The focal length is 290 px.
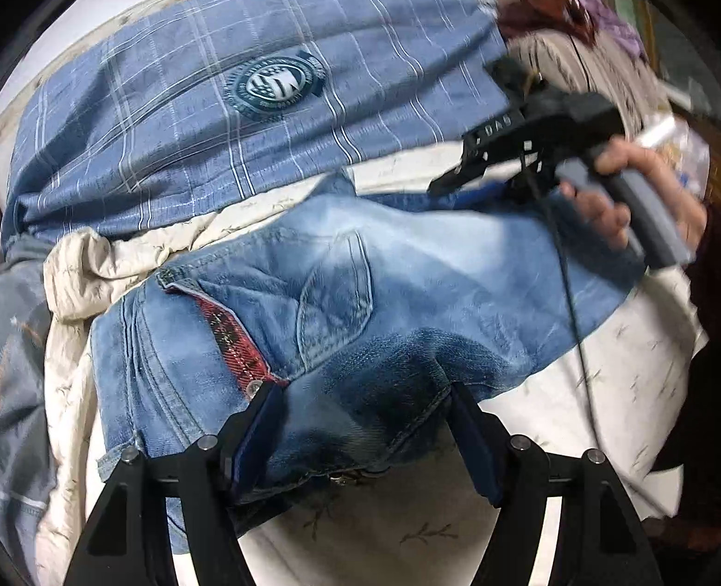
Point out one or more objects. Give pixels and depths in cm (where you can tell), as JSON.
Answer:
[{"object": "cream sheet", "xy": [617, 365]}, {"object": "blue checked pillow", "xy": [223, 115], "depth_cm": 29.6}, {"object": "faded blue jeans", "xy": [362, 309], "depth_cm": 15.4}]

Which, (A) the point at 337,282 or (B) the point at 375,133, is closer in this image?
(A) the point at 337,282

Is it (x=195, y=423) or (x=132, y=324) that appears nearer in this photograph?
(x=195, y=423)

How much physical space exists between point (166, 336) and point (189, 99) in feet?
1.26

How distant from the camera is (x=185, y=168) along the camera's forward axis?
314 millimetres

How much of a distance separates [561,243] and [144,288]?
33.8 cm

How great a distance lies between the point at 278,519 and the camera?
103mm

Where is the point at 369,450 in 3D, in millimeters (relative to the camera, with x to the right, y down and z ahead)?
(4, 64, 103)

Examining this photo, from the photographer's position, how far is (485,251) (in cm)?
19.7

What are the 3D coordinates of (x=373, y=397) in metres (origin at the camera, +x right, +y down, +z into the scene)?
(0.006, 0.044, 0.114)

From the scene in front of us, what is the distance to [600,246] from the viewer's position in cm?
20.4

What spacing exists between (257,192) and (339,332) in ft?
0.95

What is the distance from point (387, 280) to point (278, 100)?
34.4 cm

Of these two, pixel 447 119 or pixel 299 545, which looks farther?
pixel 447 119

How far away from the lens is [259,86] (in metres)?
0.32

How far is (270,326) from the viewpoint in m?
0.14

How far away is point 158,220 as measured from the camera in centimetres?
30.9

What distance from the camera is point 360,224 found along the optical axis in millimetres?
206
